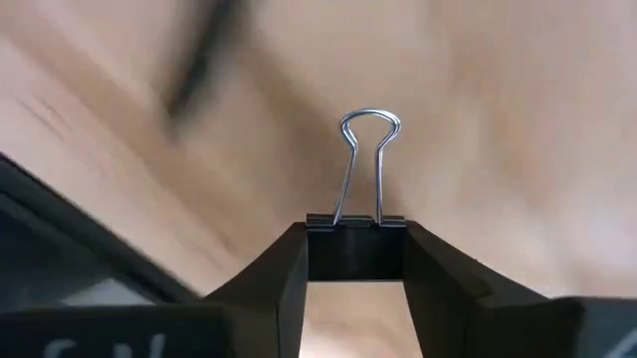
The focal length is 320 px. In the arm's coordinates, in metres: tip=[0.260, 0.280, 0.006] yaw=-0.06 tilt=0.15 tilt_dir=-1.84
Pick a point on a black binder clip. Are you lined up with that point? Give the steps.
Black binder clip: pixel (355, 247)
Where the gripper would land: (355, 235)
Offset right in the image ≈ 0.000 m
Offset up in the image ≈ 0.003 m
Image right, in the arm's axes = (cos(yaw), sin(yaw)) = (cos(-0.06), sin(-0.06)) = (0.998, -0.060)
Image up, in the arm's axes = (-sin(yaw), cos(yaw)) = (0.060, 0.998)
Move = offset right × image right + offset up × image up = 0.000 × (0.998, -0.060) + 0.003 × (0.060, 0.998) = (0.000, 0.003) m
Target = tip + move = (0.260, 0.280) + (0.000, 0.003) = (0.260, 0.283) m
Distance to move = √(0.000² + 0.003²) = 0.003 m
Lined up (within 0.02 m)? 0.003 < 0.02, so yes
